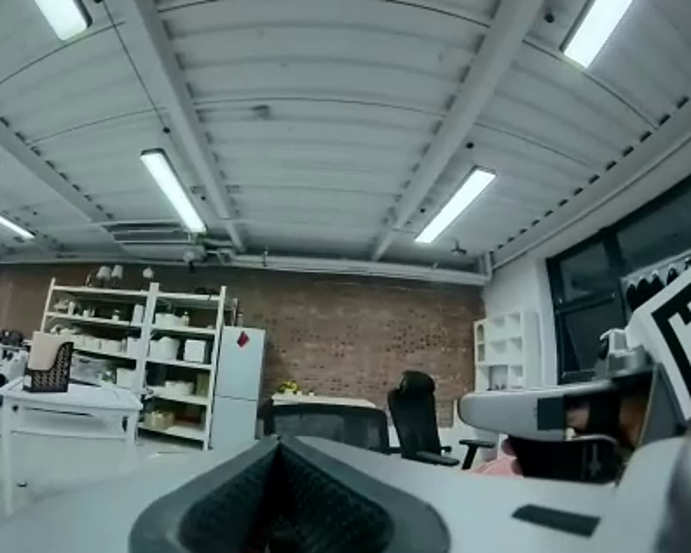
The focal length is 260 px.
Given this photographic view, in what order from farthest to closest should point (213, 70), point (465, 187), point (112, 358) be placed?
point (112, 358)
point (465, 187)
point (213, 70)

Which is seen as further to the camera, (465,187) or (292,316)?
(292,316)

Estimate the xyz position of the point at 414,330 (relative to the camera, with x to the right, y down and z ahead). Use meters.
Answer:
(1.017, 0.770, 3.873)

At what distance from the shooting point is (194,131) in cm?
168.7

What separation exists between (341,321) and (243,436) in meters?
2.00

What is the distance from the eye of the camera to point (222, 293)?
2.90m

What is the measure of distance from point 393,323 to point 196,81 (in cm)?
357.9

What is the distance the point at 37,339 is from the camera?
2.451ft

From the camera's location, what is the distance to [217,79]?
1455 millimetres

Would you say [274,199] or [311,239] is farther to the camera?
[311,239]

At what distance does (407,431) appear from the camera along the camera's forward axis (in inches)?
61.43

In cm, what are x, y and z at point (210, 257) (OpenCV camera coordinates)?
(-194.3, -31.5, 350.6)

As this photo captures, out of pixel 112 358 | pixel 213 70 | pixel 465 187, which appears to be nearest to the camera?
pixel 213 70

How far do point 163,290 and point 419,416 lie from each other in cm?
373.8

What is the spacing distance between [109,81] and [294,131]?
4.835 feet

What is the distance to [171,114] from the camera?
1.45 meters

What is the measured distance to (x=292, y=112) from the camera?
1813 mm

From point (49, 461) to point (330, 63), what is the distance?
369.7cm

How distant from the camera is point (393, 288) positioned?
4030mm

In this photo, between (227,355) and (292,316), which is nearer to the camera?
(227,355)

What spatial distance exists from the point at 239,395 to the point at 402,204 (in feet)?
8.98

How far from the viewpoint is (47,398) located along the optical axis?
27.12 inches

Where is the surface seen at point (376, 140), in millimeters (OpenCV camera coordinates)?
(282, -1112, 2121)
